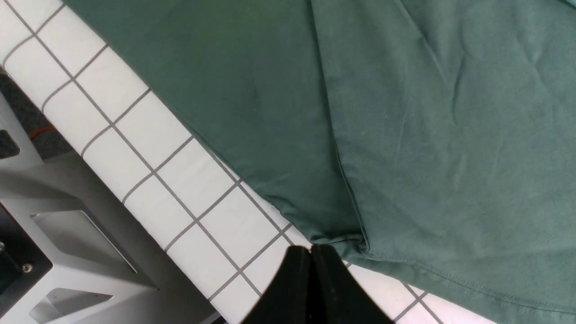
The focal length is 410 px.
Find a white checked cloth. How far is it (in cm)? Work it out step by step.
Location: (221, 231)
Edges: (101, 179), (169, 111)
Apparent size = √((169 − 101)² + (179 − 111)²) = 96 px
True size ≈ 7.5 cm
Depth = focal length × true size / apparent size = 410 × 7.5 / 96 = 32.0 cm
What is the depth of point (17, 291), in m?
0.316
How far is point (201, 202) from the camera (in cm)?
30.4
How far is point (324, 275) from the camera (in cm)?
9.4
